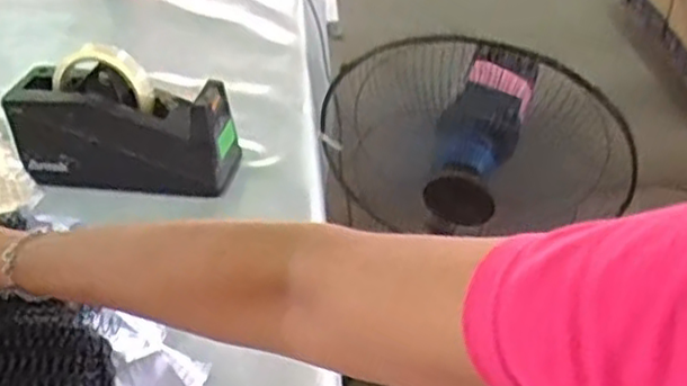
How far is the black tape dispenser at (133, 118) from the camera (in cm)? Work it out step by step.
Endpoints: (2, 111), (236, 128)
True size ≈ 22.0 cm
Apparent size = √((236 − 2)² + (128 − 111)²) = 235 px
Focal length ≈ 770 px
Depth = focal length × true size / apparent size = 770 × 22.0 / 235 = 72.1 cm
